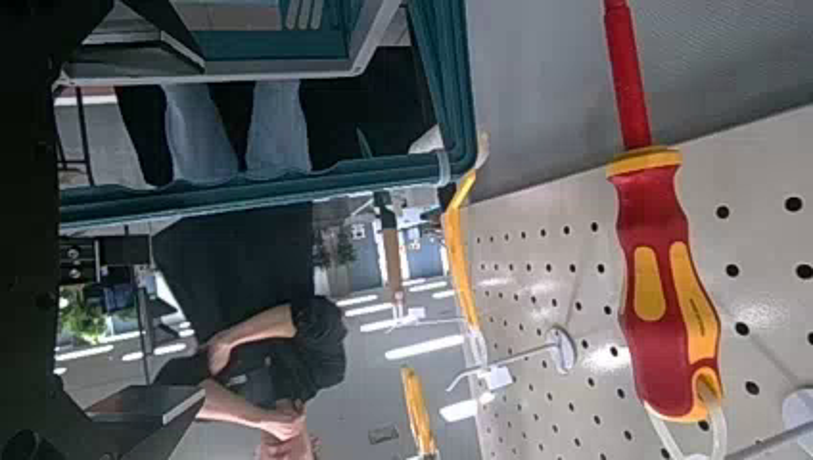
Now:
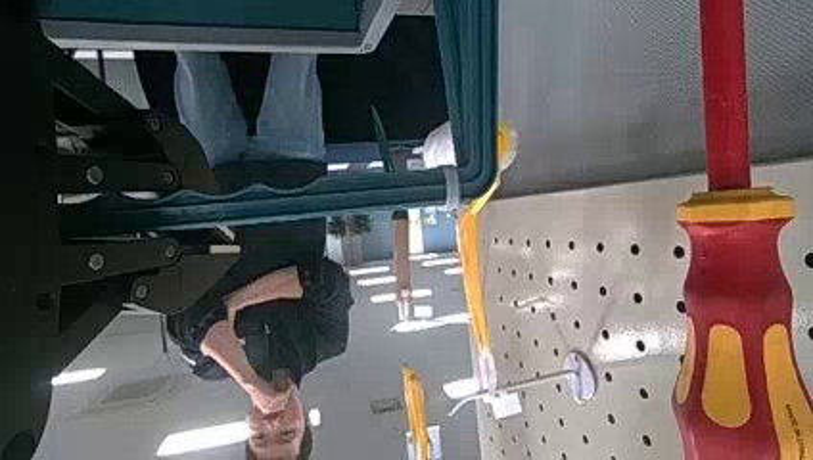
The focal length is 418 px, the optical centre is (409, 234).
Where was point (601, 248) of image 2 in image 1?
[567, 230]
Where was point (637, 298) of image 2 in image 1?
[600, 268]
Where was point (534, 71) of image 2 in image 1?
[499, 87]
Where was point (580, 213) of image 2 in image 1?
[547, 203]
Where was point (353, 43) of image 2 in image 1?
[343, 67]
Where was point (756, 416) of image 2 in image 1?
[669, 309]
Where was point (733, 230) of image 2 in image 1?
[641, 176]
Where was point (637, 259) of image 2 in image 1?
[597, 235]
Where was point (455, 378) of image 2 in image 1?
[451, 402]
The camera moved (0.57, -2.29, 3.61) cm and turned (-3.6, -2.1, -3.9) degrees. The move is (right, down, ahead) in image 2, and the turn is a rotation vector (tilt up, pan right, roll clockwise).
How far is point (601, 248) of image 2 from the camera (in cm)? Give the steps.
In image 1: (567, 230)
Lens distortion: small
Without the rotation = (567, 230) rotated by (3.6, 2.1, 3.9) degrees = (586, 215)
Disparity in y = 215 - 248 = -33 px
Pixels from centre = 215 - 234 = -19 px
Depth = (focal length * move down - pixels from centre * move ahead) / disparity = (418 * (-2.29) - (-19) * 3.61) / (-33) = (-957.22 - (-68.59)) / (-33) = -888.63 / (-33) = 26.9 cm
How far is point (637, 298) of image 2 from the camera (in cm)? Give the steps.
In image 1: (600, 268)
Lens distortion: small
Without the rotation = (600, 268) rotated by (3.6, 2.1, 3.9) degrees = (616, 256)
Disparity in y = 256 - 298 = -42 px
Pixels from centre = 256 - 234 = 22 px
Depth = (focal length * move down - pixels from centre * move ahead) / disparity = (418 * (-2.29) - 22 * 3.61) / (-42) = (-957.22 - 79.42) / (-42) = -1036.64 / (-42) = 24.7 cm
